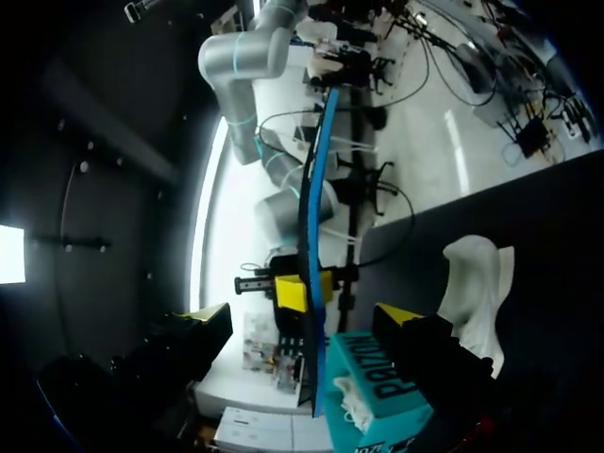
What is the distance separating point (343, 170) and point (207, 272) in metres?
2.67

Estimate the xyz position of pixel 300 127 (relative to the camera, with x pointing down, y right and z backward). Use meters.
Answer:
(-1.739, -0.039, -3.028)

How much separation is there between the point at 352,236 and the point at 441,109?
2393 mm

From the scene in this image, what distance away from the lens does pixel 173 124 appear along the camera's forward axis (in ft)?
8.09

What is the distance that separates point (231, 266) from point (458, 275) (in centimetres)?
317.7

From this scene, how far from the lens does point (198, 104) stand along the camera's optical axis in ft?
9.65

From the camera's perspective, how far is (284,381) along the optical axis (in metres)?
2.72

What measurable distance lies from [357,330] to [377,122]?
2574 mm

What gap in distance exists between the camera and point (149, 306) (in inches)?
91.97

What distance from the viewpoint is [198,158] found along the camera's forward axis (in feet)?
9.87

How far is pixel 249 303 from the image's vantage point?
2.98 metres

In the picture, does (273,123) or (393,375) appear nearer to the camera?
(393,375)

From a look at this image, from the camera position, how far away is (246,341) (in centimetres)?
291.7

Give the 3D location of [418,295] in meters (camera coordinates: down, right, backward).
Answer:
(0.158, 0.284, -0.414)

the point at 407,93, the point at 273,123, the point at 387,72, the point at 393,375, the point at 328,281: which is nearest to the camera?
the point at 328,281

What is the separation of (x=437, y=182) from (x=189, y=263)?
3.12 metres

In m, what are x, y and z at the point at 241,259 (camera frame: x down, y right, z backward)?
(0.437, -0.983, -3.055)

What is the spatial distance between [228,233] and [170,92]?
8.809 feet

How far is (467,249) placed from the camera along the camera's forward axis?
0.646 feet

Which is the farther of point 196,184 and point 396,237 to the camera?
point 196,184

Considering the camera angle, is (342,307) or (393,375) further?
(342,307)

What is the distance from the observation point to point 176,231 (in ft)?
9.18

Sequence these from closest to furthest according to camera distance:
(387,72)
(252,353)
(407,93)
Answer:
(407,93)
(387,72)
(252,353)
